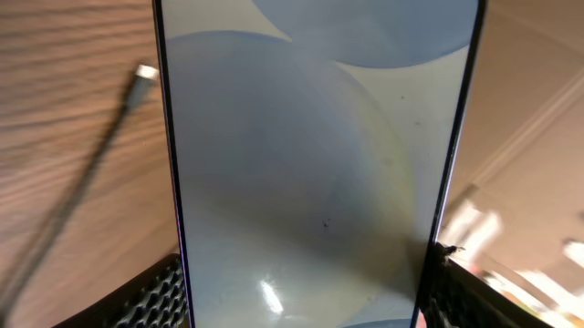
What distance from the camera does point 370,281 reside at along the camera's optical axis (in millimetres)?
88

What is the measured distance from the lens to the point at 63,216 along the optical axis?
196 mm

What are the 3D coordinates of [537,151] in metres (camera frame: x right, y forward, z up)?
(0.625, 0.751, 0.033)

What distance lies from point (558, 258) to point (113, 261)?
1.090m

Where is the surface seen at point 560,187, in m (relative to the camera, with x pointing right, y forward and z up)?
(0.694, 0.761, -0.059)

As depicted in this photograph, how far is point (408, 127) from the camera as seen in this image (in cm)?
7.0

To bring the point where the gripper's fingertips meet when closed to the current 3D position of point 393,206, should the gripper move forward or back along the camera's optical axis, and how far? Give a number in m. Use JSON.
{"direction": "back", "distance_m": 0.017}

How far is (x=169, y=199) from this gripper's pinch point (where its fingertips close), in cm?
24.7

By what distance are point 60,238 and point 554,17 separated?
0.929m

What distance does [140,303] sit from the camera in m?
0.066

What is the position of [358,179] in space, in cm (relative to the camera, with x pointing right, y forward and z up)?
(1.6, 7.5, -0.4)

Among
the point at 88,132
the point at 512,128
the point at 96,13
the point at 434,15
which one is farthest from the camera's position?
the point at 512,128

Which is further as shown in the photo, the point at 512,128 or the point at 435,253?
the point at 512,128

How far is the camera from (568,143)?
2.349 ft

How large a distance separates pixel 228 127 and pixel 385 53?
3.9 cm

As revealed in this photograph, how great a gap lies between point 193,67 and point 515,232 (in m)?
1.061

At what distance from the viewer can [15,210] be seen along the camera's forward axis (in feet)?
0.534

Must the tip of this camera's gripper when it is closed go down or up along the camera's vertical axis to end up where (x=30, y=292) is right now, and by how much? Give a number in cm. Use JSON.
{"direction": "down", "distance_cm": 6.0}

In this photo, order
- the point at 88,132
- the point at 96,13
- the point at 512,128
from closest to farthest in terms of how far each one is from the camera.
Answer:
1. the point at 96,13
2. the point at 88,132
3. the point at 512,128

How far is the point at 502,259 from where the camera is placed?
90.6 cm

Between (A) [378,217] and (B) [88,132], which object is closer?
(A) [378,217]

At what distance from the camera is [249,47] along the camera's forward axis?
0.063 meters

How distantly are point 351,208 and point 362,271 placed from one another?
0.022 m

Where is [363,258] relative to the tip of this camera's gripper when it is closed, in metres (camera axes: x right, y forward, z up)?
(0.021, -0.011, 0.007)

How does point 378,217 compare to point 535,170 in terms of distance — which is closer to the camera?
point 378,217

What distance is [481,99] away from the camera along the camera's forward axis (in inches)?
29.90

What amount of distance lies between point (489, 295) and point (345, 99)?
57 mm
